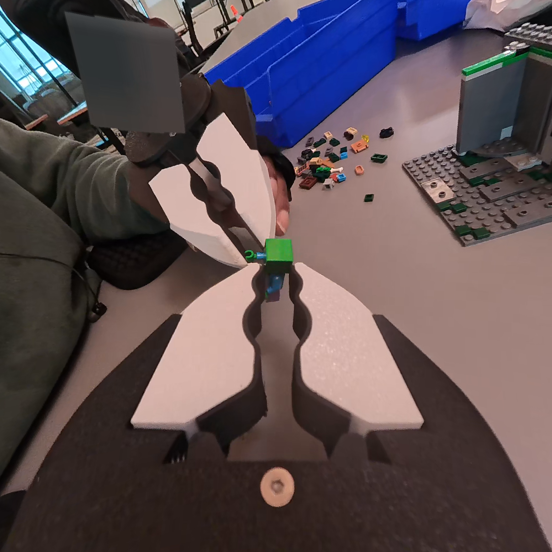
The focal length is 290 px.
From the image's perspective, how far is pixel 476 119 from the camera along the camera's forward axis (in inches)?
9.39

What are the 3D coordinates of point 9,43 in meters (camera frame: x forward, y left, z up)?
(4.826, 4.341, 3.775)

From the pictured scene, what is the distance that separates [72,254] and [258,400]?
1.231 feet

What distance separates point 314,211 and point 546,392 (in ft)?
0.743

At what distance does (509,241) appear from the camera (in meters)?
0.196

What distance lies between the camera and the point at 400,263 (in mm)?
218

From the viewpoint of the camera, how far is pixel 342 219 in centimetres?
27.7

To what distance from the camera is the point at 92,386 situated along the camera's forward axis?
0.257 meters

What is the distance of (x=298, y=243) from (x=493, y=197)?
0.513 ft

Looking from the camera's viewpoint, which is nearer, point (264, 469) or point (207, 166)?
point (264, 469)

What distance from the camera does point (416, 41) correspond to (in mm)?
511

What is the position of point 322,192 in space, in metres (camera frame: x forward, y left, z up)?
(0.319, -0.052, 0.092)

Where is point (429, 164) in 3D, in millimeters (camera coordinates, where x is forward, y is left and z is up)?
(274, -145, 105)

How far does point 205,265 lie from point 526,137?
304 mm

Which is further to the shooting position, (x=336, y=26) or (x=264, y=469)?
(x=336, y=26)

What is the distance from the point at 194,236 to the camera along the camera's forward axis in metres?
0.158

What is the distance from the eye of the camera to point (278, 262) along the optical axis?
0.128m

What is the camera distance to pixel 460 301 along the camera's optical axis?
18.1 centimetres

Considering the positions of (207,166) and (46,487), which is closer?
(46,487)

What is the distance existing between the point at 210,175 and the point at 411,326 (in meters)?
0.171

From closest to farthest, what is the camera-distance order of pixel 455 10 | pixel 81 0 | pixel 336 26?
pixel 81 0 < pixel 336 26 < pixel 455 10

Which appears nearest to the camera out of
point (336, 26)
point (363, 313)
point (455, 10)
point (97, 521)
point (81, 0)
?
point (97, 521)

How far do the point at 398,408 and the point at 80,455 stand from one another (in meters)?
0.068
